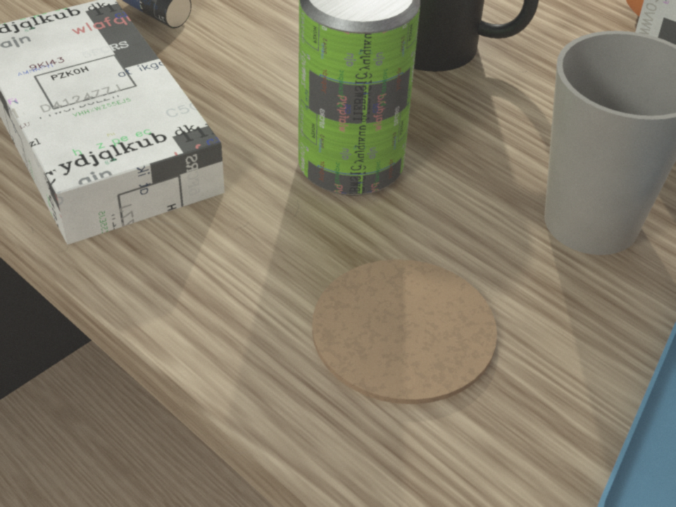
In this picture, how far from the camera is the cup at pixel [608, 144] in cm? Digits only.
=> 53.4
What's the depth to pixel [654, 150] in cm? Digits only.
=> 53.4
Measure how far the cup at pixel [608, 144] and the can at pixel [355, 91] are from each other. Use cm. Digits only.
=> 13.8
